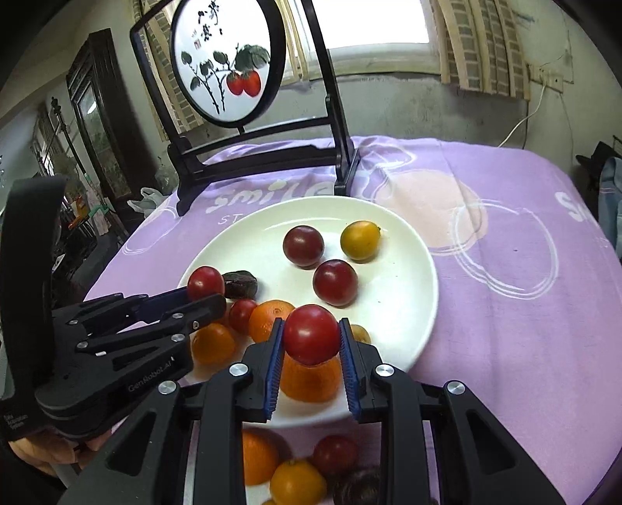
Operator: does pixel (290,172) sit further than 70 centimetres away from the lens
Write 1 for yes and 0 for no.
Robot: 0
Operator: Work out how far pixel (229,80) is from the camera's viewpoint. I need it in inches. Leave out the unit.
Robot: 10.9
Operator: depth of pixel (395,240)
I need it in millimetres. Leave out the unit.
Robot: 229
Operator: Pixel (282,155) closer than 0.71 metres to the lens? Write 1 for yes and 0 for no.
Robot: 1
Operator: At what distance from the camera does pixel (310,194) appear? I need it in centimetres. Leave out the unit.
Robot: 35.2
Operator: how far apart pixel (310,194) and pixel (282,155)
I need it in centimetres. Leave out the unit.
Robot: 9.8
